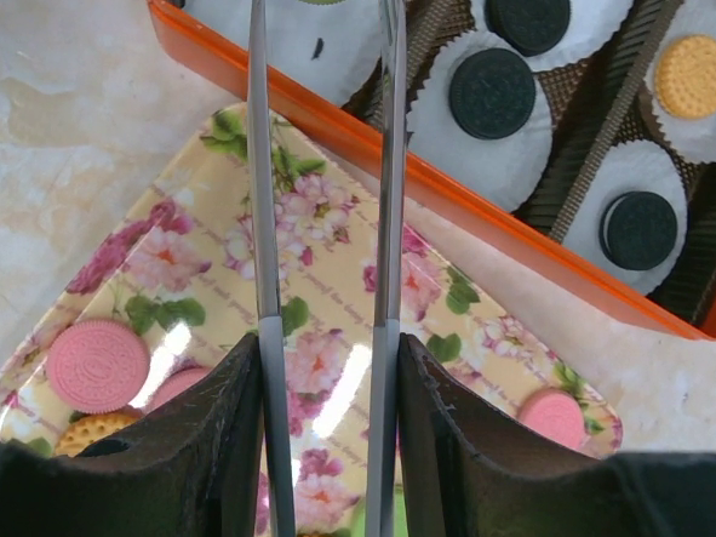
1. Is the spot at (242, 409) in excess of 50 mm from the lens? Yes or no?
Yes.
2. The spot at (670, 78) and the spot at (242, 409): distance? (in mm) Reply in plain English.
Roughly 320 mm in a straight line.
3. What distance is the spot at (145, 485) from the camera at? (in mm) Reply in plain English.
Somewhere near 48 mm.
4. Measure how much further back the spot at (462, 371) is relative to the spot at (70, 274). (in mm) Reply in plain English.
Just about 51 mm.
